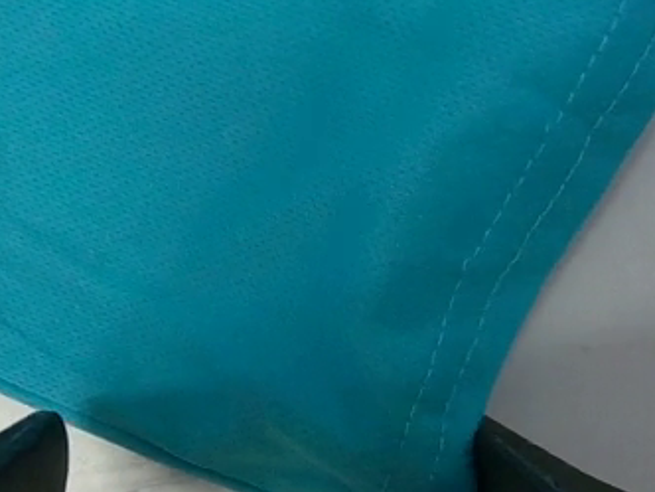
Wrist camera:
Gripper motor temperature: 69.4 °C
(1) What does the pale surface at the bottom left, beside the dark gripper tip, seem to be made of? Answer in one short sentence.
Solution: It looks like light-coloured wood or a wood-look laminate.
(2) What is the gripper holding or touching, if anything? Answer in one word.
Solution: Fabric
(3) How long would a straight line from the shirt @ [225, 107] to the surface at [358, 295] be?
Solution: around 1.7 inches
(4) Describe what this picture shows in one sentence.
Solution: A close-up of teal fabric with a double-stitched hem fills most of the view, with dark gripper tips at the bottom corners and pale surfaces behind it.
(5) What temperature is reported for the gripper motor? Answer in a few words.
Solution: 69.4 °C
